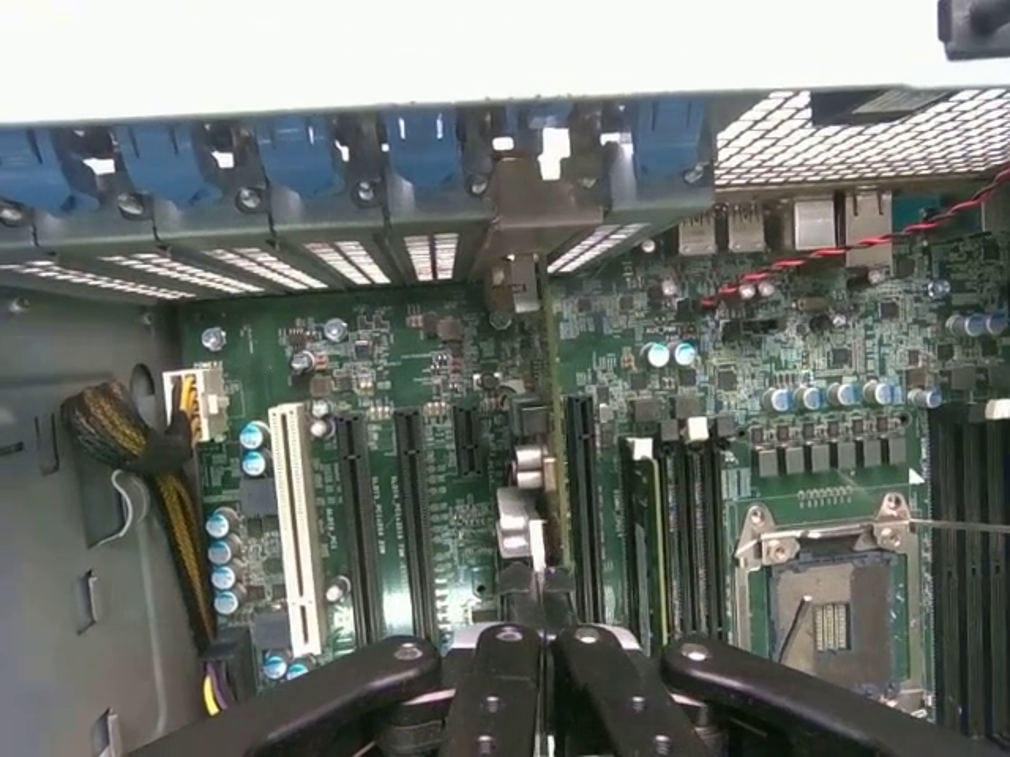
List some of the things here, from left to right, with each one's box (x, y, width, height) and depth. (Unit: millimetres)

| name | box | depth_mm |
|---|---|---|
| black yellow cable bundle | [62, 377, 154, 276] | 149 |
| green motherboard | [181, 235, 829, 481] | 236 |

